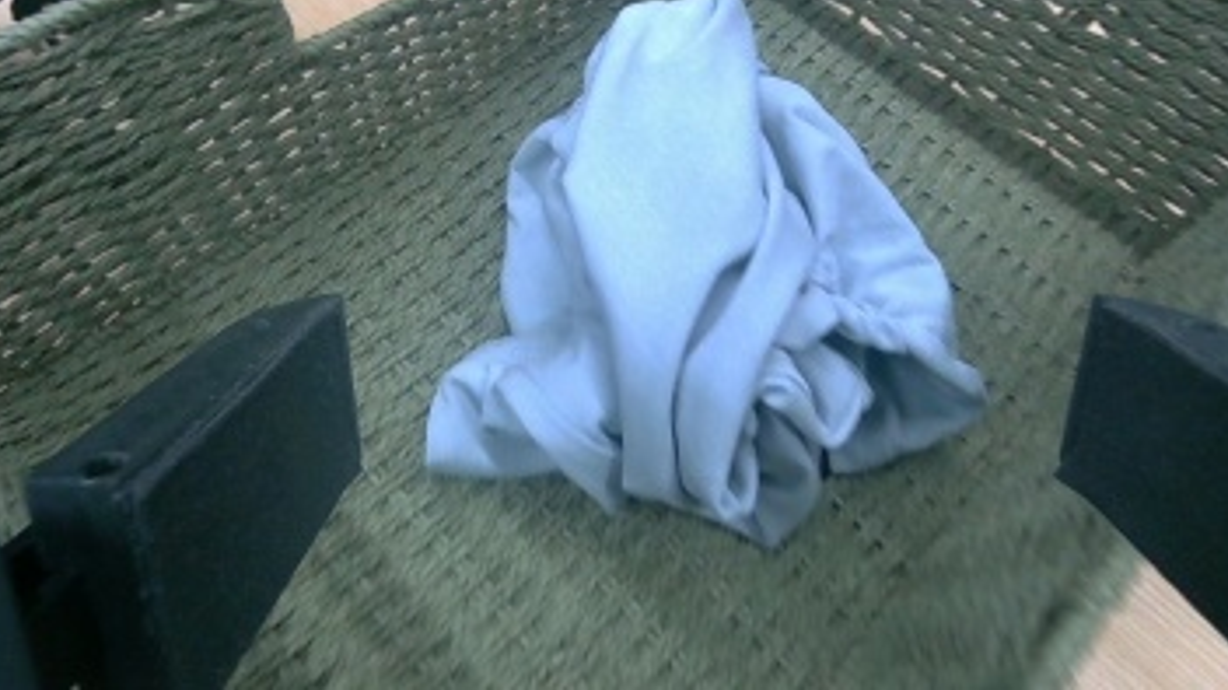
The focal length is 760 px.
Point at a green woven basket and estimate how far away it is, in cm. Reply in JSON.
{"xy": [176, 169], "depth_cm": 24.3}
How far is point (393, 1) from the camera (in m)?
0.265
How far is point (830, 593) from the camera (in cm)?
23.5
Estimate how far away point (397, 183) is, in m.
0.307
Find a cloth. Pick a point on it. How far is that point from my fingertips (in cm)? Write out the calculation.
Where the fingertips would meet: pixel (702, 313), depth ≈ 11.2 cm
Cloth: pixel (722, 366), depth ≈ 17.8 cm
Ahead = object depth - fingertip depth = 17.8 - 11.2 = 6.6 cm
Right of the fingertips ≈ 1.0 cm
Down from the fingertips ≈ 1.6 cm
Distance = √(ahead² + right² + down²) = √(6.6² + 1.0² + 1.6²) = 6.9 cm
